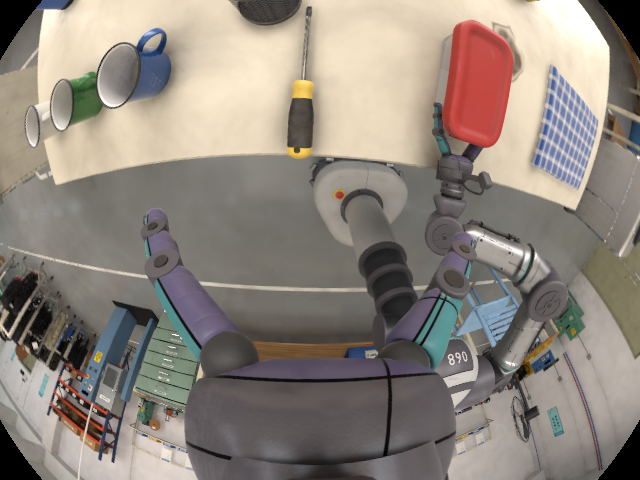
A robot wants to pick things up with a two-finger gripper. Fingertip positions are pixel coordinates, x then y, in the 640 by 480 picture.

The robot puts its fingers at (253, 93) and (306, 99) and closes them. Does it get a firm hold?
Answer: No

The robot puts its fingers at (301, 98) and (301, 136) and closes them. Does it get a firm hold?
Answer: No

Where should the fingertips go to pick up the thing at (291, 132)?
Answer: [[281, 117], [321, 119]]

